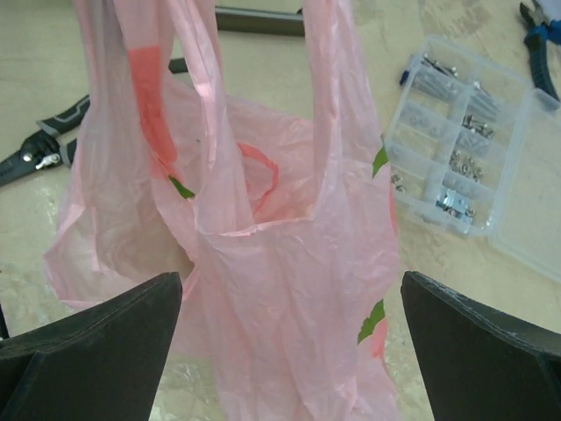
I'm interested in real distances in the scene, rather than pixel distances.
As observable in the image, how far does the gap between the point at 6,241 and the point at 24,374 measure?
0.358m

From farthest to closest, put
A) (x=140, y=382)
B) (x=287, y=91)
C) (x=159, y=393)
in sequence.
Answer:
(x=287, y=91) > (x=159, y=393) > (x=140, y=382)

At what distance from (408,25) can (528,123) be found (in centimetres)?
18.8

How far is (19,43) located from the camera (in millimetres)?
404

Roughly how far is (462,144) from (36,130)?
450 mm

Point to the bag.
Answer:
[266, 263]

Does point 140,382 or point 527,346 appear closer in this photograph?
point 527,346

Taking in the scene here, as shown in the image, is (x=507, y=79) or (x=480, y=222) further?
(x=507, y=79)

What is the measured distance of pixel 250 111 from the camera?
1.249 feet

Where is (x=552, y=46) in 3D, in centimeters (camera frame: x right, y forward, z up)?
(36.0, 48.7, 21.6)

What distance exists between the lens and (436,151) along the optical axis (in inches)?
16.68

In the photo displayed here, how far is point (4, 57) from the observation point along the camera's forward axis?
39.8 cm

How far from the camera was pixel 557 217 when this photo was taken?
1.397ft

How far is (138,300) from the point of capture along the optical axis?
0.110m

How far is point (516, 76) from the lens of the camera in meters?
0.464

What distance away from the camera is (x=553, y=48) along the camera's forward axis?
48.6 centimetres

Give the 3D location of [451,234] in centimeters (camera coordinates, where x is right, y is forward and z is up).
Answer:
(18.6, 40.5, -2.6)

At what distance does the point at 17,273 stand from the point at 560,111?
0.626 m
